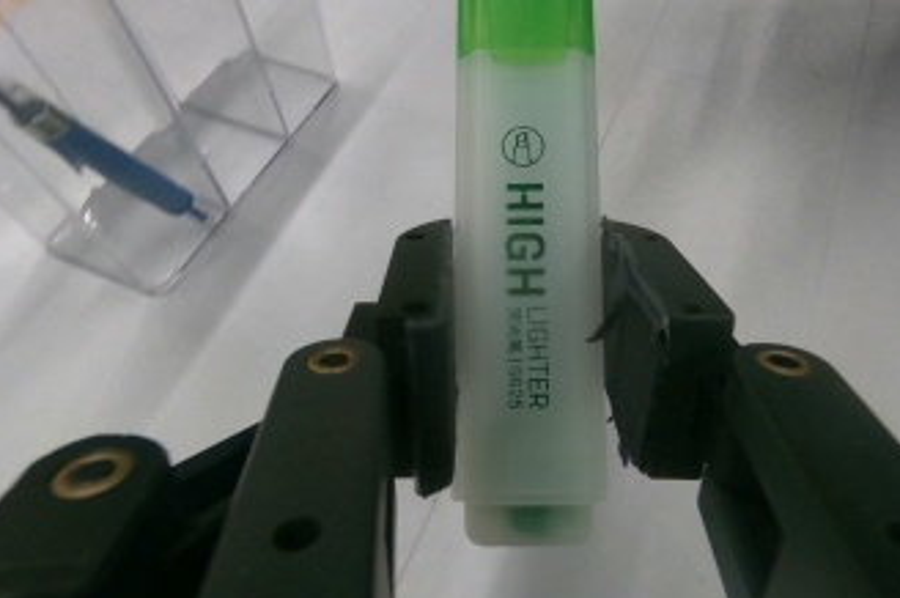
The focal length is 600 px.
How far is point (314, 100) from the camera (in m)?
0.255
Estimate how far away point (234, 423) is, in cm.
18.6
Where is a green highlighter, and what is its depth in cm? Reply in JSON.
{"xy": [528, 486], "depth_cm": 8.6}
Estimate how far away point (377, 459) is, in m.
0.062
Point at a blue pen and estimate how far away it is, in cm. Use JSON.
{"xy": [56, 130], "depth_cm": 15.5}
